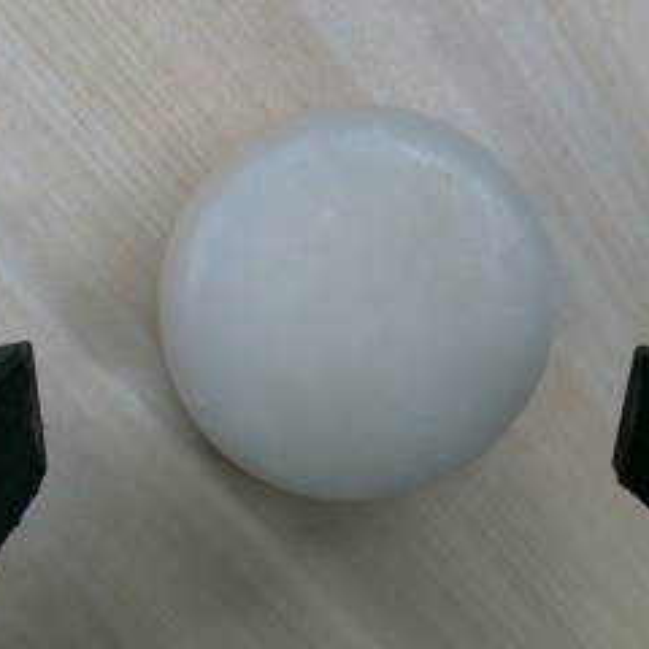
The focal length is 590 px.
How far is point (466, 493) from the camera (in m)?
0.14
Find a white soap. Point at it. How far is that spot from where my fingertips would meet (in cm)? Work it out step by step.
Where the fingertips would meet: pixel (321, 358), depth ≈ 11.2 cm
White soap: pixel (358, 298), depth ≈ 9.2 cm
Forward = object depth − fingertip depth = 9.2 − 11.2 = -2.0 cm
Right of the fingertips ≈ 0.4 cm
Down from the fingertips ≈ -1.0 cm
Total distance = √(forward² + right² + down²) = √((-2.0)² + 0.4² + (-1.0)²) = 2.3 cm
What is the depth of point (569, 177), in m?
0.12
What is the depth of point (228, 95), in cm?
11.7
